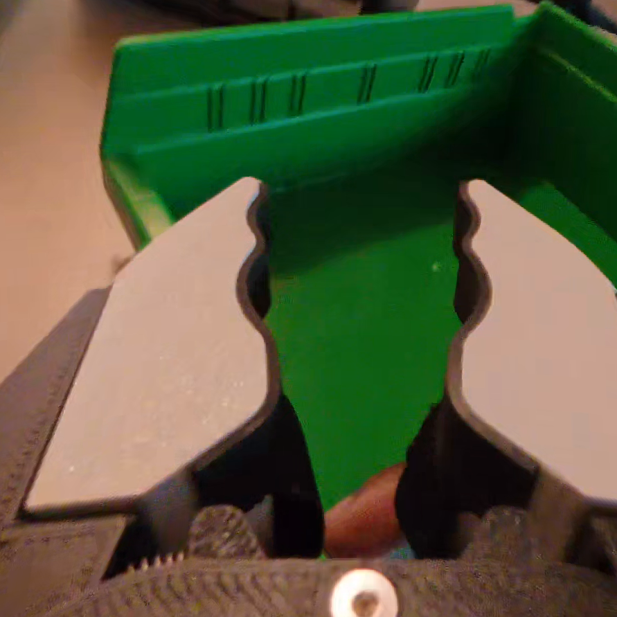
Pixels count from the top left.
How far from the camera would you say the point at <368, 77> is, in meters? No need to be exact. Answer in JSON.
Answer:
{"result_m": 0.30}
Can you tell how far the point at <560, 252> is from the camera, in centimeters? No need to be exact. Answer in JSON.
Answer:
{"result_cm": 10}
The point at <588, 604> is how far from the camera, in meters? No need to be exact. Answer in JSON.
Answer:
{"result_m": 0.05}
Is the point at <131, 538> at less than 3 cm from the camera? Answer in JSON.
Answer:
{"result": false}
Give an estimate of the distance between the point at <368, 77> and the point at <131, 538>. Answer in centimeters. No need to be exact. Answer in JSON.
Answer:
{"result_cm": 29}
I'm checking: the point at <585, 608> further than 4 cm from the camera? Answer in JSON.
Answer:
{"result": true}
